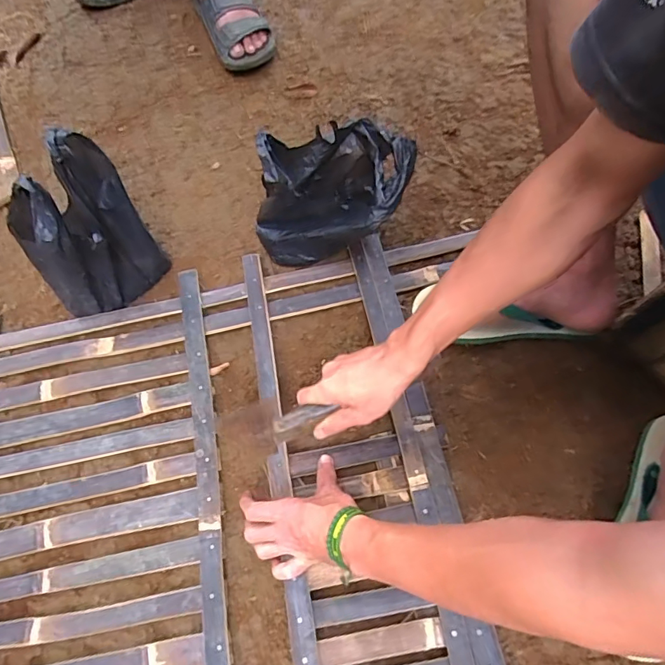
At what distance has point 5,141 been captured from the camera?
85.7 centimetres

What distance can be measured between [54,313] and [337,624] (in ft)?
1.95

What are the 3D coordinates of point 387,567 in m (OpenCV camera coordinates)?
(0.047, 0.205, 0.413)

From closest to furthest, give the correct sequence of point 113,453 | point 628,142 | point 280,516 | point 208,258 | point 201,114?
point 628,142 → point 280,516 → point 113,453 → point 208,258 → point 201,114

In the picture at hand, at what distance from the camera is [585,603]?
0.28 metres

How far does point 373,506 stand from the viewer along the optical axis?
22.65 inches

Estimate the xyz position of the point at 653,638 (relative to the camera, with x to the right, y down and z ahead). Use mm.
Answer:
(170, 162, 255)

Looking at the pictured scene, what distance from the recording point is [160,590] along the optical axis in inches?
21.40

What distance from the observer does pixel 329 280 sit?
0.71m

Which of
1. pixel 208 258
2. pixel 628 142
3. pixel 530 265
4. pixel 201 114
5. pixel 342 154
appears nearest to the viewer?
pixel 628 142

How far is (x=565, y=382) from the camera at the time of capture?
2.088 feet

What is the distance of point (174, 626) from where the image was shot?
0.53 metres

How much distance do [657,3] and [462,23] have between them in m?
0.82

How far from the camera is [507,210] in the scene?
426 mm

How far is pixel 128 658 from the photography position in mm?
512

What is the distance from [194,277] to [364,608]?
0.49 metres

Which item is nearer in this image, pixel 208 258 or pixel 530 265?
pixel 530 265

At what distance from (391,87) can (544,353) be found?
0.58 meters

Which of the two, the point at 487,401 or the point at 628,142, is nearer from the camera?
the point at 628,142

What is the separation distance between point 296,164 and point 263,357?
0.27 metres

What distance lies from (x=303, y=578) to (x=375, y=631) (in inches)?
3.64

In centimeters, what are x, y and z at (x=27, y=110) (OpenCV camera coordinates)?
(-60.6, -44.0, 91.7)
